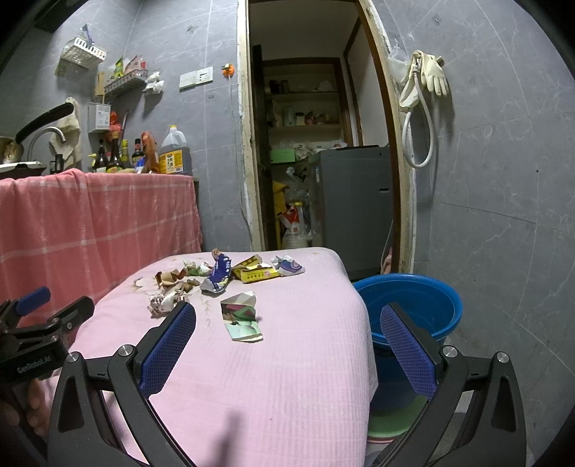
1. Which is farther away in this picture, the point at (341, 107) or the point at (332, 190)?
The point at (341, 107)
2. So how far away from us is the point at (341, 414) in this picture?
130 mm
3. The blue bucket at (413, 305) vs the point at (315, 198), which is nearer the lens?
The blue bucket at (413, 305)
4. Taking 100 mm as the threshold, is the point at (224, 359) beyond it from the camera? Yes or no?
Yes
5. How much is the distance from the point at (341, 414) to the point at (332, 190)?
1217 mm
